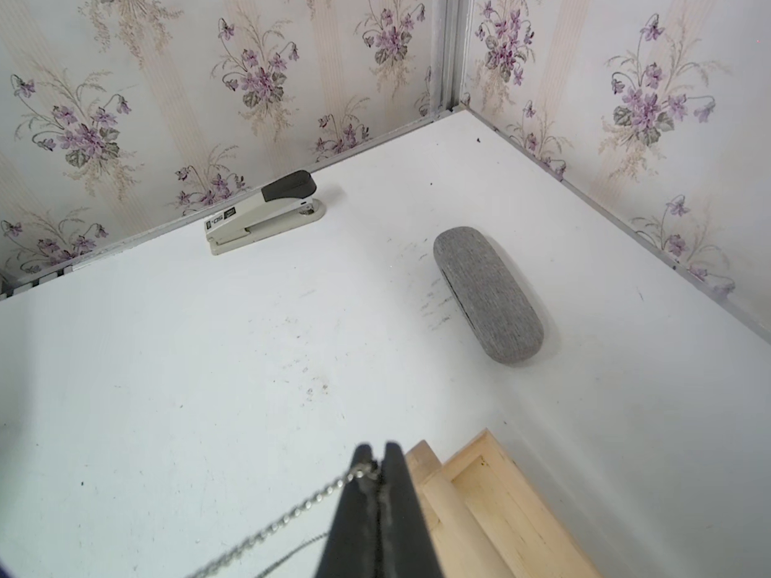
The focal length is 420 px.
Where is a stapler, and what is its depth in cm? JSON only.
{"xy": [282, 206], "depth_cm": 53.1}
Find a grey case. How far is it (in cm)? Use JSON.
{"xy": [505, 322], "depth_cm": 40.5}
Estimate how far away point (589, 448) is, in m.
0.36
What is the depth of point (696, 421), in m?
0.37
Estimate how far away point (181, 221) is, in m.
0.63
